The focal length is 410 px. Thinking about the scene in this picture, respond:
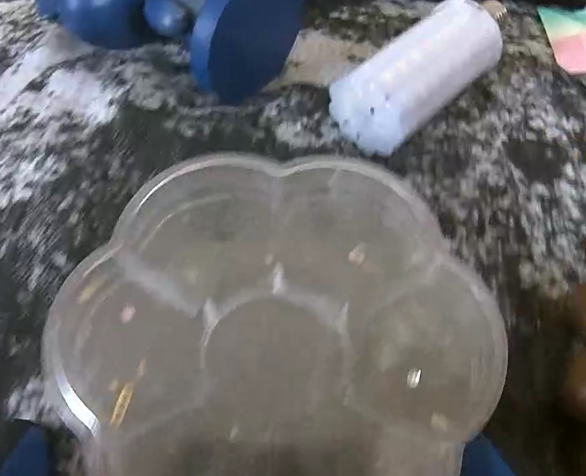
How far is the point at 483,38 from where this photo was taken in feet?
0.402

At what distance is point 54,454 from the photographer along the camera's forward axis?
88mm

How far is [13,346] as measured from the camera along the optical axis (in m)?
0.102

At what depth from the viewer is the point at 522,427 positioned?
0.097 meters

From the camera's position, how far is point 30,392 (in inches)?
3.78

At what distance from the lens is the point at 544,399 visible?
0.327 ft

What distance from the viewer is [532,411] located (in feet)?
0.323

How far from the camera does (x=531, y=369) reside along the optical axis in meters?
0.103
